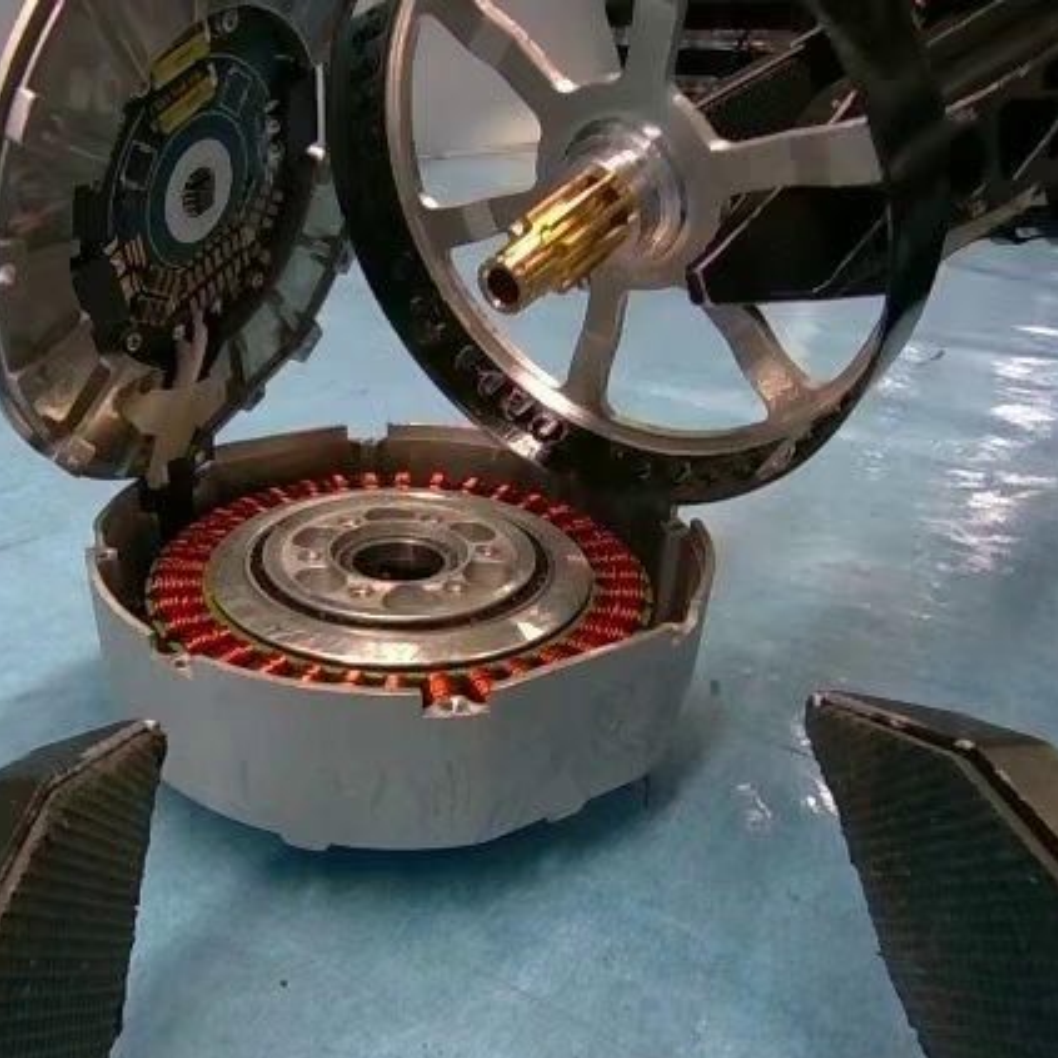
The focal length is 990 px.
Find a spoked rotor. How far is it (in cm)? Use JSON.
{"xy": [644, 193], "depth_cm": 11.9}
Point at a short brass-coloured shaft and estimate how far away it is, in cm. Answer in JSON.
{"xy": [581, 223], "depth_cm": 11.8}
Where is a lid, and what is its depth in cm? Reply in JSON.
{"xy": [158, 231], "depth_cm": 14.0}
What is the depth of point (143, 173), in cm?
13.1
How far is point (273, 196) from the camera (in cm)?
16.0
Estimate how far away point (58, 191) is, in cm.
11.5
